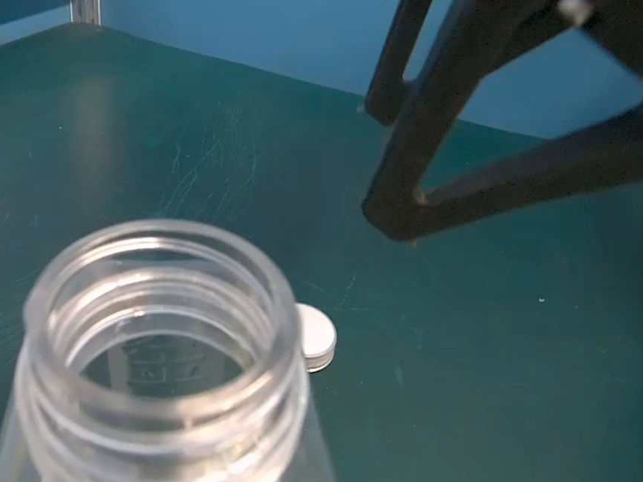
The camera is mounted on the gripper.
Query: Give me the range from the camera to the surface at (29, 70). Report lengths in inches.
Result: I'd say 19.1 in.
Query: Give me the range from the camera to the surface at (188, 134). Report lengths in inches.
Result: I'd say 17.4 in.
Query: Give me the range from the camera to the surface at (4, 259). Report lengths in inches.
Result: I'd say 10.7 in.
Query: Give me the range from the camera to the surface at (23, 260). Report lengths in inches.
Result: I'd say 10.8 in.
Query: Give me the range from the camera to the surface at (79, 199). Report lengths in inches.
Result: I'd say 13.2 in.
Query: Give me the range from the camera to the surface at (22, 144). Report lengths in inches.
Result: I'd say 14.8 in.
